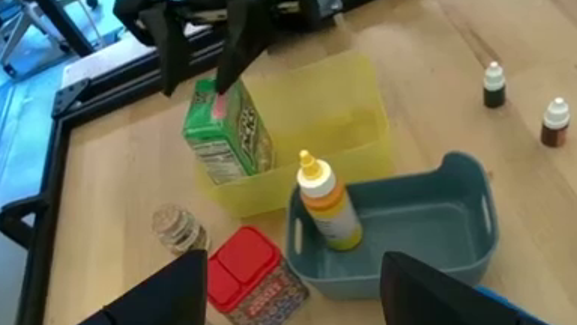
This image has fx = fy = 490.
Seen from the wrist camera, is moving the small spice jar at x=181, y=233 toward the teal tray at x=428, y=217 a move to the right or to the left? right
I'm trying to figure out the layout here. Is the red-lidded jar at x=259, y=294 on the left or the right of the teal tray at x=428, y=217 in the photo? left
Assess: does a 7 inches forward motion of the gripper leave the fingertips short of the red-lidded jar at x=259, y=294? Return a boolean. true
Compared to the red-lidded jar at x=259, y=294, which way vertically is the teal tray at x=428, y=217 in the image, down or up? up
